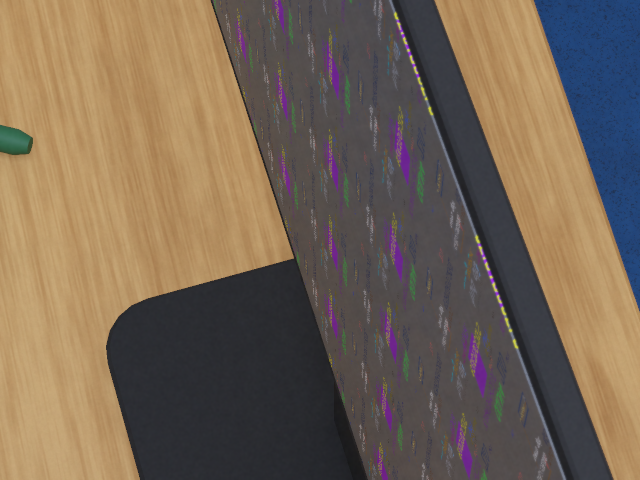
closest to cam between point 322,122 and point 11,147? Point 322,122
Length of the straight line joining point 563,337 and point 11,147, in inches? Roughly is fine. 11 inches
distance point 322,122 and point 261,180
Report lengths in inches. Roughly is fine. 14 inches
